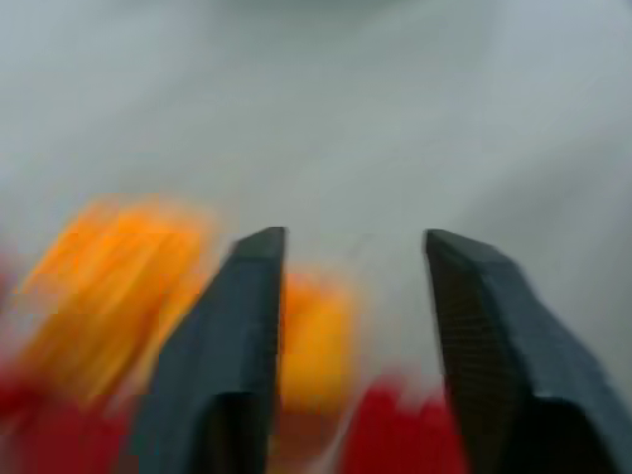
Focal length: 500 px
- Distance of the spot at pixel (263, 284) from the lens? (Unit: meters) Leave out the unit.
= 0.071
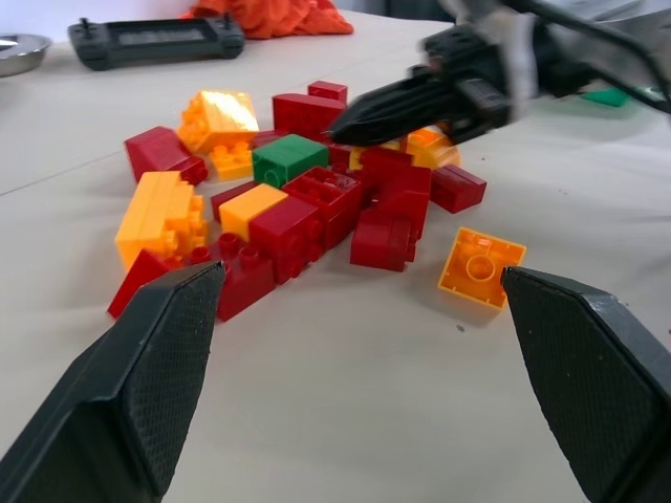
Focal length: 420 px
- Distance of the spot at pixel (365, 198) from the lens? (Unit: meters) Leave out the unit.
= 0.253
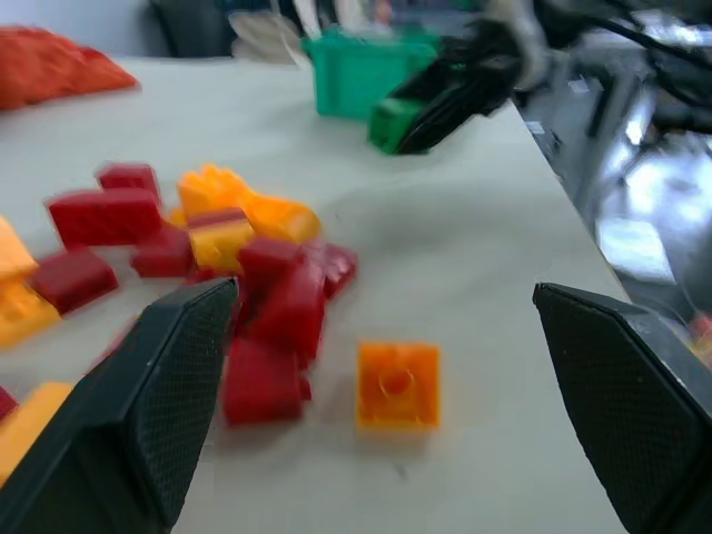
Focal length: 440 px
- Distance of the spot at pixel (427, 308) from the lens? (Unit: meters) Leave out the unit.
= 0.232
